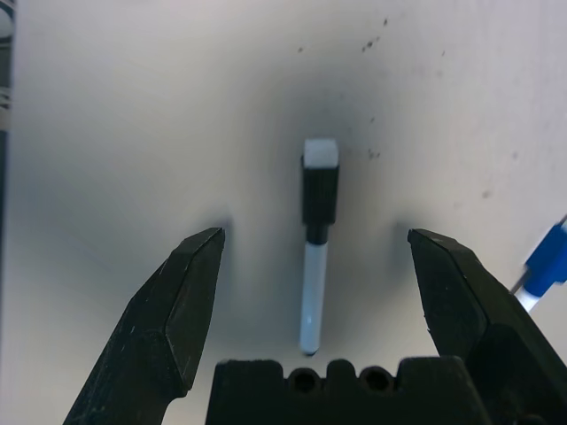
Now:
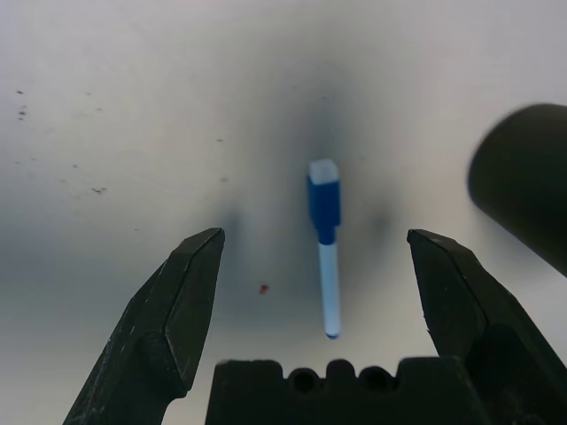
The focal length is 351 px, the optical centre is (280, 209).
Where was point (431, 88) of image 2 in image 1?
out of view
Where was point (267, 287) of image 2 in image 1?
hidden
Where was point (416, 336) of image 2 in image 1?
hidden
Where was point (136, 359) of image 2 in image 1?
on the gripper
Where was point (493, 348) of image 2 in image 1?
on the gripper
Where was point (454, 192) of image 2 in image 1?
out of view
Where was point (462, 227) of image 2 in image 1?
out of view
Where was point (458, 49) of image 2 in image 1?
out of view
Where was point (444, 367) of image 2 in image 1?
on the gripper
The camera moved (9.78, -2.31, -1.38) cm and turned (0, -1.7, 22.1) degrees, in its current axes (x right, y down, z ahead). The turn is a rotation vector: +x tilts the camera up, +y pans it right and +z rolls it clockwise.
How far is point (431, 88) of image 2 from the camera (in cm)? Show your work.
In image 1: out of view, so can't triangulate
Depth by eye ≈ 14.4 cm
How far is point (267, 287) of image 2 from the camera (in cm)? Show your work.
In image 1: hidden, so can't triangulate
Depth by eye ≈ 17.7 cm
